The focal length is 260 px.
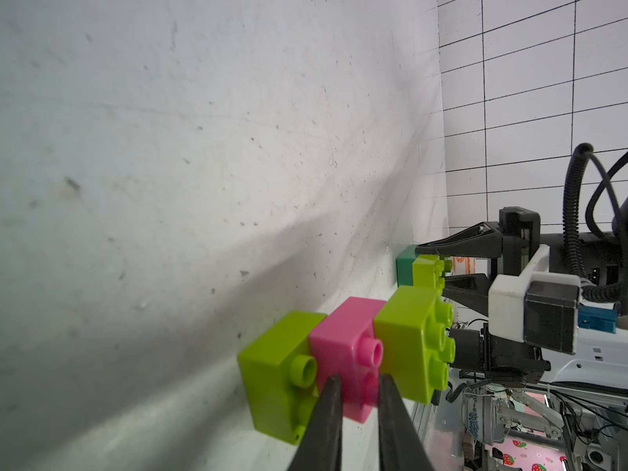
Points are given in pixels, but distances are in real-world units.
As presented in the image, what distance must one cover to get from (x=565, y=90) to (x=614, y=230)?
1.604 feet

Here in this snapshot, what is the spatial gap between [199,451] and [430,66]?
22.73 inches

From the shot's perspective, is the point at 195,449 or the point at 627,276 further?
the point at 627,276

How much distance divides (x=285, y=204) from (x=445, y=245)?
185mm

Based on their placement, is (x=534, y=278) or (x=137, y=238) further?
(x=534, y=278)

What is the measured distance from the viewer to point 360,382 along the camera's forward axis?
89mm

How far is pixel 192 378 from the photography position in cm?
8.3

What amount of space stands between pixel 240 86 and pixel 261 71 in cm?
1.5

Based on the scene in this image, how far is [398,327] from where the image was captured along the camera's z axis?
0.093 meters

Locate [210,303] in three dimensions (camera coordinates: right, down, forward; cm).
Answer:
(-3.2, 2.0, 8.8)

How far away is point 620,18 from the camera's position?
1.358 ft

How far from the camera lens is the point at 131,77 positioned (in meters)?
0.070

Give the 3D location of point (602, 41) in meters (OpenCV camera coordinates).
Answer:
(0.545, -0.345, 0.432)

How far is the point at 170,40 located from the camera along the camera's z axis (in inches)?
3.06

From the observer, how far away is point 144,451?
73 millimetres

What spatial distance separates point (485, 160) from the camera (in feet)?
1.909

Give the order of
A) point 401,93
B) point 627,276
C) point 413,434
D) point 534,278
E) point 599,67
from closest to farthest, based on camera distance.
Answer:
point 413,434, point 534,278, point 627,276, point 401,93, point 599,67

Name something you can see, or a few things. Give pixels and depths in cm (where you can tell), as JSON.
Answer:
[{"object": "pink brick", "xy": [345, 346], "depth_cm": 8.8}, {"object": "lime brick", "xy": [410, 342], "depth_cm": 9.2}, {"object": "dark green brick", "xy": [406, 261]}, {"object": "bumps", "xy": [442, 338], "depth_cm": 9.7}]
